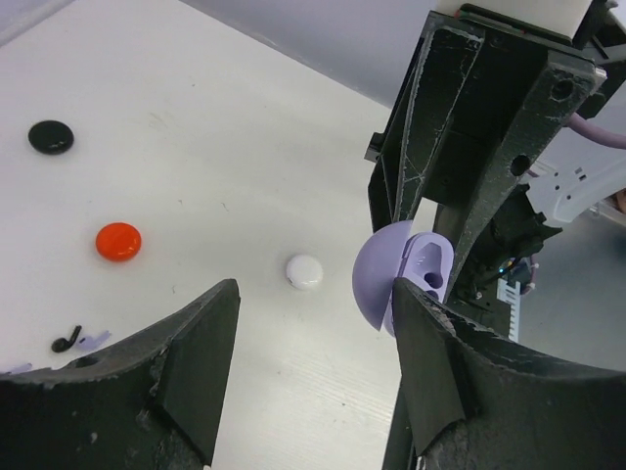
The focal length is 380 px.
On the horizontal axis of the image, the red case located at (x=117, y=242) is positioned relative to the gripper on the left.
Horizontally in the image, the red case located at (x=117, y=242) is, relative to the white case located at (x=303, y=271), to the left.
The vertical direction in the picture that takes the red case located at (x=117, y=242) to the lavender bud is down.
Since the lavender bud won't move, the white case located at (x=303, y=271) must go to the left in the image to meet it.
